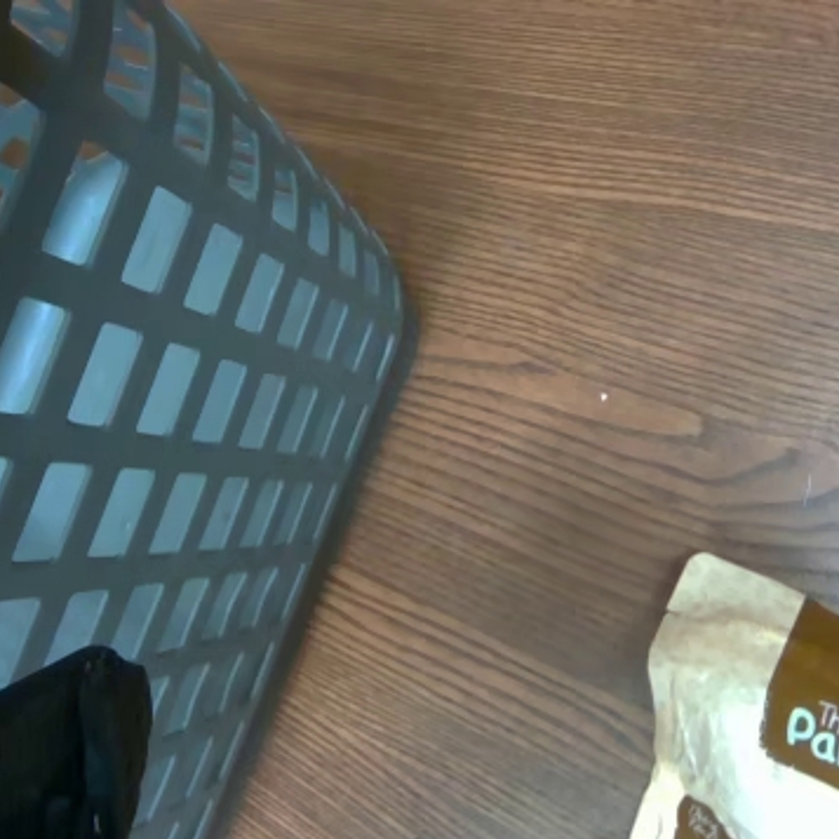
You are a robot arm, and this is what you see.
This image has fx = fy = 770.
<question>Please tell me the depth of the crumpled brown snack bag at 769,703 as seen from the camera.
A: 16.9 centimeters
B: 38.5 centimeters
C: 25.5 centimeters</question>
<answer>C: 25.5 centimeters</answer>
<question>In the photo, does the crumpled brown snack bag at 769,703 appear to the left of the hand?
A: No
B: Yes</question>
<answer>A: No</answer>
<question>What move do the gripper fingers need, in their own frame, to reach the grey basket at 57,353?
A: right by 10.1 centimeters, up by 1.0 centimeters and forward by 9.2 centimeters
B: left by 10.1 centimeters, up by 1.0 centimeters and forward by 9.2 centimeters</question>
<answer>B: left by 10.1 centimeters, up by 1.0 centimeters and forward by 9.2 centimeters</answer>
<question>Up or down from the gripper's aim in the wrist cam: how far to the crumpled brown snack bag at 769,703?
A: up by 12.5 centimeters
B: down by 12.5 centimeters</question>
<answer>B: down by 12.5 centimeters</answer>
